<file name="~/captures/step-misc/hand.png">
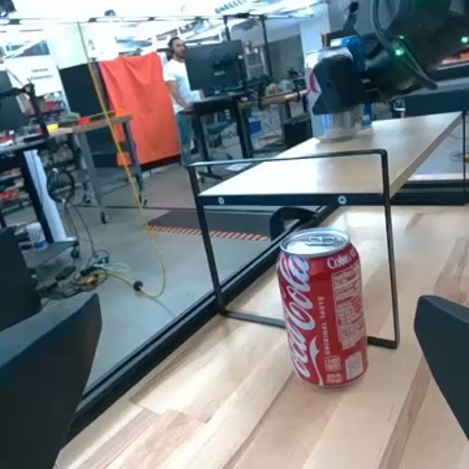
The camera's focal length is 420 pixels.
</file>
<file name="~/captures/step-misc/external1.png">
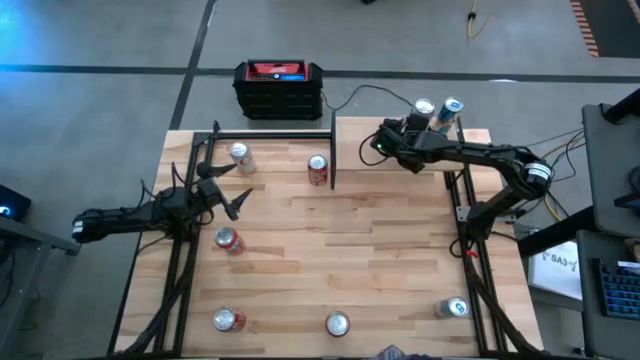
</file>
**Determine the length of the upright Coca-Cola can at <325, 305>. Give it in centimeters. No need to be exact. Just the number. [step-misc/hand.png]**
13

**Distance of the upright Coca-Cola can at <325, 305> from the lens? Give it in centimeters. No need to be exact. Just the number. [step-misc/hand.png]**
32

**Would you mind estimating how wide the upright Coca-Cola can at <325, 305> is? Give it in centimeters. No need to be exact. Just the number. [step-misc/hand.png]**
6

